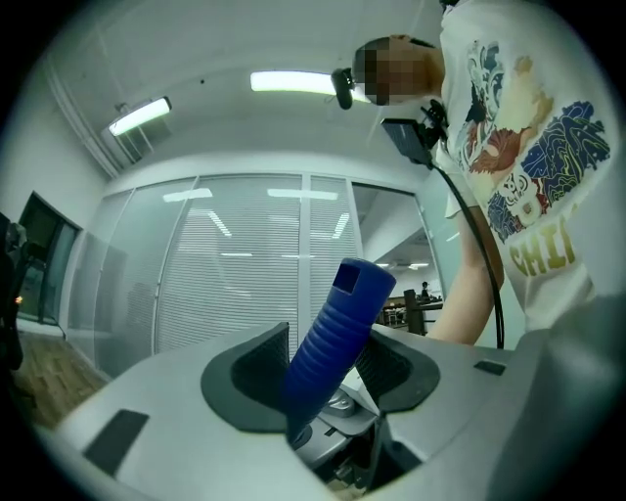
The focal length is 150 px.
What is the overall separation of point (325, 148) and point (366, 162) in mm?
571

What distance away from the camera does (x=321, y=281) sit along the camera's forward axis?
1.10 m

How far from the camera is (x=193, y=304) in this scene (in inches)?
34.85

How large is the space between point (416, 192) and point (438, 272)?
1056 millimetres

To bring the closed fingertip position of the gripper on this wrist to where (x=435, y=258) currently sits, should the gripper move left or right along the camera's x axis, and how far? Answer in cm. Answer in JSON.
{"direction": "right", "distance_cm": 130.5}

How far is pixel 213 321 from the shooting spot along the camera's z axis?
34.48 inches

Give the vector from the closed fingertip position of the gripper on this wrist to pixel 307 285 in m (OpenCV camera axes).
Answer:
(-0.085, 0.211, 0.958)

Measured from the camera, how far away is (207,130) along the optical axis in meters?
1.68

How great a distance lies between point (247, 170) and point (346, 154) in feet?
4.10

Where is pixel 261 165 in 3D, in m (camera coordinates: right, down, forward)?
(-0.628, -0.932, 1.454)

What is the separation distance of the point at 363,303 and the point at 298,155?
1922 mm

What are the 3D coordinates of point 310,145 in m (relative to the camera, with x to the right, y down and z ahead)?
(-0.100, -1.370, 1.700)

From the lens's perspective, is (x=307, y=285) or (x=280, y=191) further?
(x=280, y=191)

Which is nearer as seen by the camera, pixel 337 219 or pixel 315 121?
pixel 337 219

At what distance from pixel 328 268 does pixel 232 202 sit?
109.1 cm

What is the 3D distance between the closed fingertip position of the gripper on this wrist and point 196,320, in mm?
1267

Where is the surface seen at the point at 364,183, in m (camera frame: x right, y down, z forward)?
(0.525, -0.751, 1.554)

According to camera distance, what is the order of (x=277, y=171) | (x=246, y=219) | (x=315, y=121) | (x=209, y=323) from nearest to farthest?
(x=209, y=323), (x=246, y=219), (x=277, y=171), (x=315, y=121)

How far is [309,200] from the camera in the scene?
53.83 inches

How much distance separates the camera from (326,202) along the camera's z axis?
1391mm

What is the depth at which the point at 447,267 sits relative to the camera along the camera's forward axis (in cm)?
123.8

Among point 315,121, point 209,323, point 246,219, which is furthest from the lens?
point 315,121

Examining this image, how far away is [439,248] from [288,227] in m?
1.60

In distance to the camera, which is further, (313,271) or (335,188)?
(335,188)

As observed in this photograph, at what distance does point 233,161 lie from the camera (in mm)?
1432

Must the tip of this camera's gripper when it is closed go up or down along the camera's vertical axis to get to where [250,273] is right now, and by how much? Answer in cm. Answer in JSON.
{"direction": "down", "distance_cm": 13.0}

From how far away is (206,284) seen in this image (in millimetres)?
963
